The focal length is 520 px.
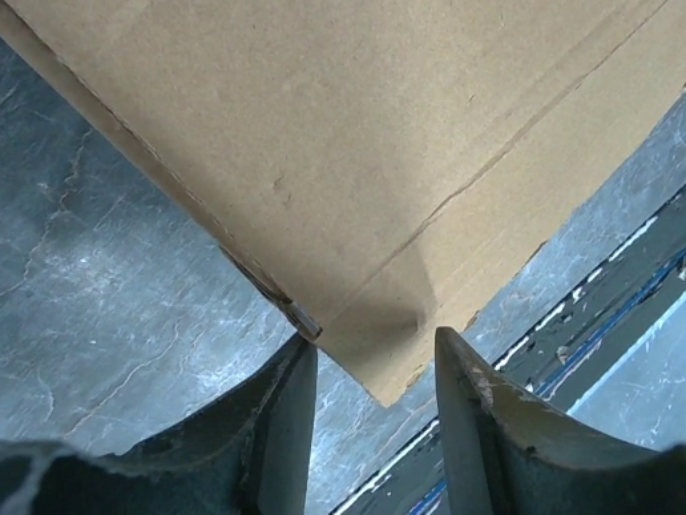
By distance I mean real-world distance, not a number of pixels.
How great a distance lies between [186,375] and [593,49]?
17.8 centimetres

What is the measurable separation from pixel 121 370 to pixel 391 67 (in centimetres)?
14.0

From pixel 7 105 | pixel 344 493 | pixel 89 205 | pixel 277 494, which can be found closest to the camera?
pixel 277 494

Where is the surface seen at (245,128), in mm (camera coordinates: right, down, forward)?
(-19, -25, 102)

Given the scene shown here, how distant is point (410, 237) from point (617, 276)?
0.268 meters

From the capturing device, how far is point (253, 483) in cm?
7.2

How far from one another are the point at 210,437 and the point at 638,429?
21.56 inches

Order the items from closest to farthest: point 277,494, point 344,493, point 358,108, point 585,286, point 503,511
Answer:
1. point 503,511
2. point 277,494
3. point 358,108
4. point 344,493
5. point 585,286

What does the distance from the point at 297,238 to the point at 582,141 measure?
0.102 metres

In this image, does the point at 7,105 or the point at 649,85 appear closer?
the point at 7,105

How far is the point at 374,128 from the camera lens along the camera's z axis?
11.8 cm

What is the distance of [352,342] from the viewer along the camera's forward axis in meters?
0.138

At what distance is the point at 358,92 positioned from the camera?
11.3cm

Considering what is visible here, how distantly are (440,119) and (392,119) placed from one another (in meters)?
0.015

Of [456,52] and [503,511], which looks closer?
[503,511]

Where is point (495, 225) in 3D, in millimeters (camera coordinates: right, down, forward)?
(45, -10, 152)

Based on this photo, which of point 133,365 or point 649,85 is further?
point 133,365

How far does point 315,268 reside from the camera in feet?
0.398

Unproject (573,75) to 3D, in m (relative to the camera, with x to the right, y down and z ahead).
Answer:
(0.066, -0.052, 0.145)

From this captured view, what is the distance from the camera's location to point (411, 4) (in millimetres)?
114

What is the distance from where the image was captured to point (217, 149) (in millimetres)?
100

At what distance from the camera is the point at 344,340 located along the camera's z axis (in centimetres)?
13.6

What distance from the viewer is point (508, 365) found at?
0.319 metres
